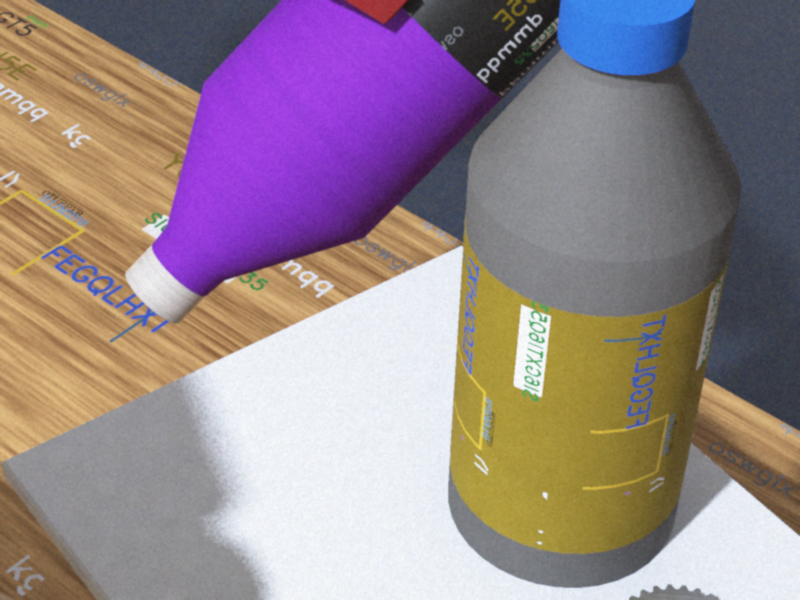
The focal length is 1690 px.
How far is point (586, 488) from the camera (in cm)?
44.3
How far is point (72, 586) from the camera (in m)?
0.81
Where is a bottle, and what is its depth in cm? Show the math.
Pixel: (588, 300)
Endpoints: (461, 282), (719, 300)
Apparent size = √((719 − 461)² + (300 − 282)²) = 259 px
Physical size ≈ 6.5 cm
Depth = focal length × physical size / apparent size = 1690 × 6.5 / 259 = 42.4 cm
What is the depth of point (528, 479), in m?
0.45
